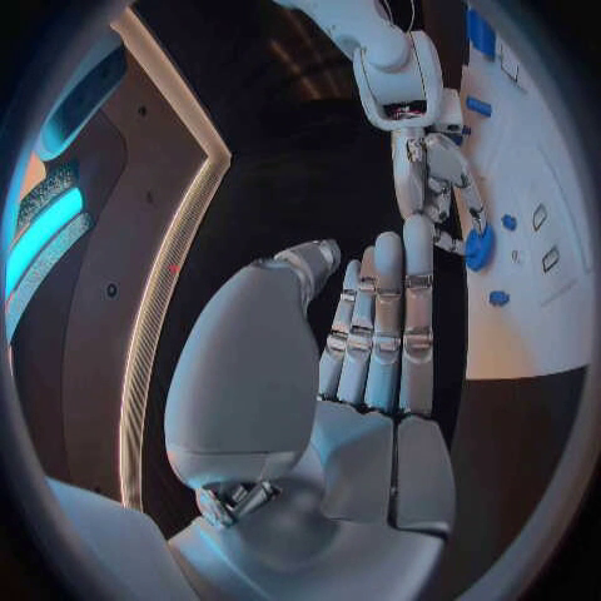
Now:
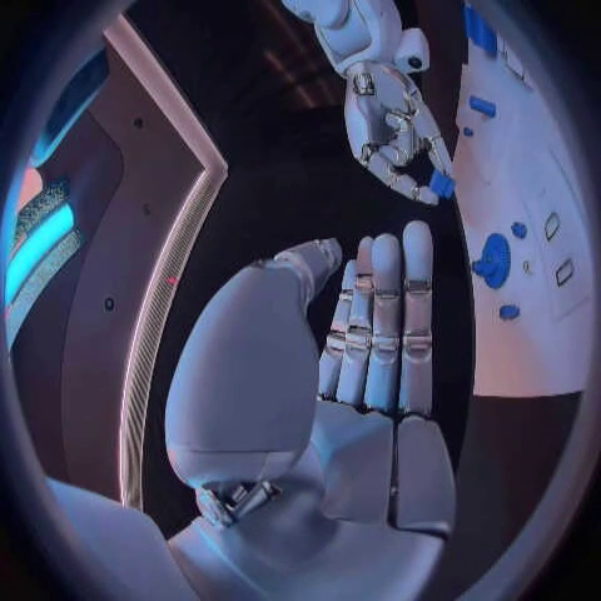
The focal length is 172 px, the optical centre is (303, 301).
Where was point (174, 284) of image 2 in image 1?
[176, 273]
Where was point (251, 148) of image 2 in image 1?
[254, 138]
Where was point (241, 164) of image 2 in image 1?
[244, 154]
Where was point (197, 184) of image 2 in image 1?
[200, 173]
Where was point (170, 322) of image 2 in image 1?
[172, 309]
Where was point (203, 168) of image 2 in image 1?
[206, 156]
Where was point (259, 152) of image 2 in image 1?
[263, 142]
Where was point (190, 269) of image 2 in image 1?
[192, 257]
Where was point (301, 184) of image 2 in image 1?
[304, 175]
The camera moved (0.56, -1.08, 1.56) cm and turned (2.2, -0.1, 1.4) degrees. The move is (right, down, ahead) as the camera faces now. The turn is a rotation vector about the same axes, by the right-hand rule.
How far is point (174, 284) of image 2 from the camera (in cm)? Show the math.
In image 1: (176, 273)
Lens distortion: too large to triangulate
Depth ≈ 110.4 cm
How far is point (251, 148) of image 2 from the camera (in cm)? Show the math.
In image 1: (254, 138)
Lens distortion: too large to triangulate
Depth ≈ 147.0 cm
